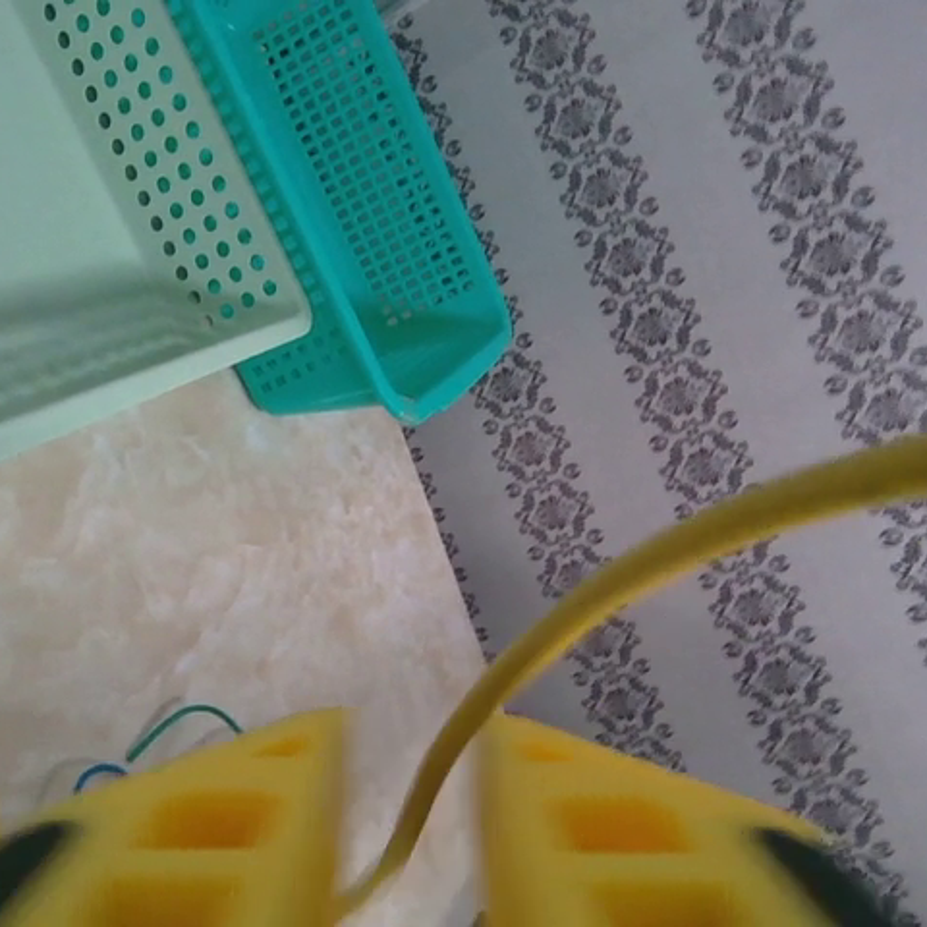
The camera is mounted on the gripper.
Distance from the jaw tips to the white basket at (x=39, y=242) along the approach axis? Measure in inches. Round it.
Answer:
12 inches
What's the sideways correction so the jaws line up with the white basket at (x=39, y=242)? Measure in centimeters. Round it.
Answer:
left: 18 centimeters
